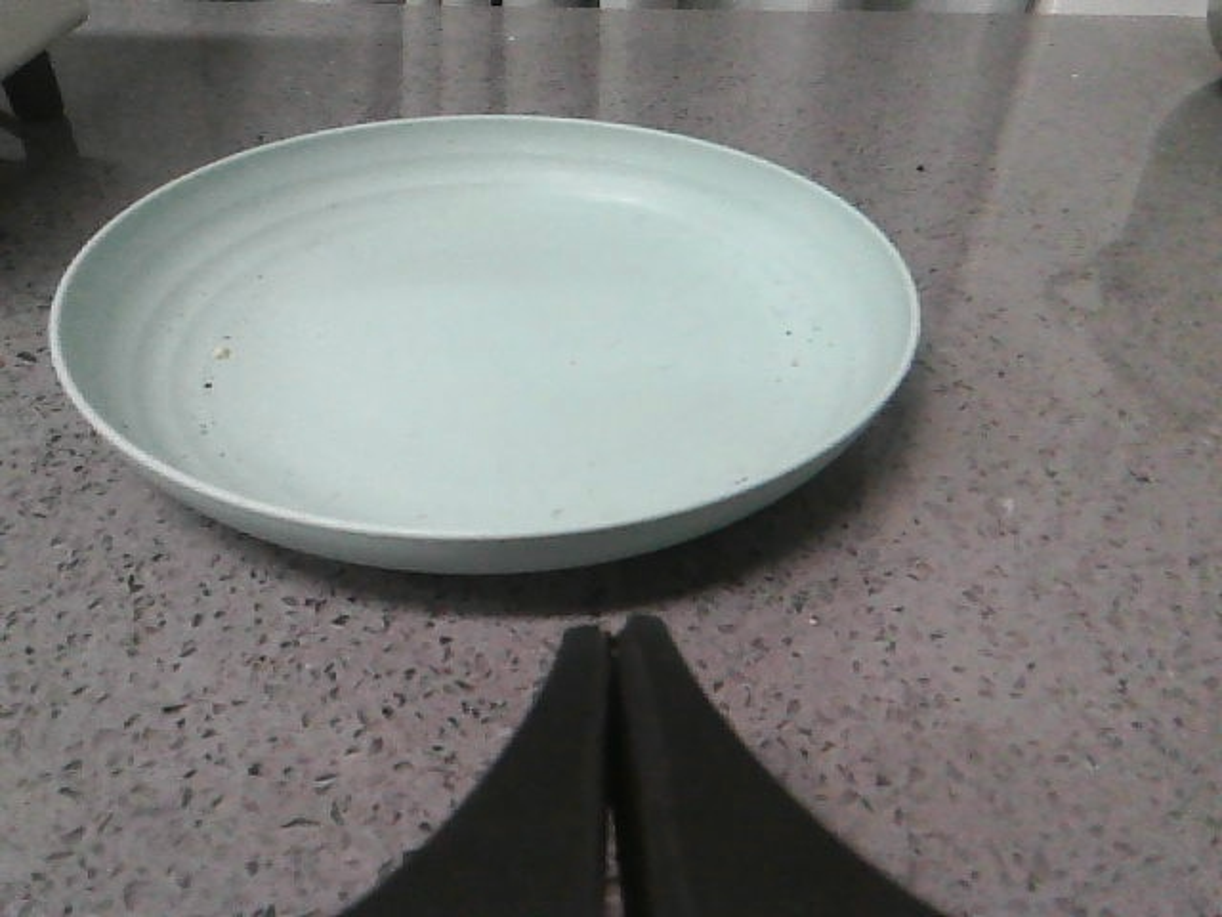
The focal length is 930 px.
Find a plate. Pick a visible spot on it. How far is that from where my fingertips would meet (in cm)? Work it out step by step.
Where the fingertips would meet: pixel (624, 692), depth ≈ 11.7 cm
Plate: pixel (478, 327), depth ≈ 25.4 cm
Ahead = object depth − fingertip depth = 25.4 − 11.7 = 13.7 cm
Right of the fingertips ≈ -3.9 cm
Down from the fingertips ≈ -6.2 cm
Total distance = √(ahead² + right² + down²) = √(13.7² + (-3.9)² + (-6.2)²) = 15.5 cm
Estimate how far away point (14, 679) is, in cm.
16.3
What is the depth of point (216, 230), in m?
0.27
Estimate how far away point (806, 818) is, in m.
0.07
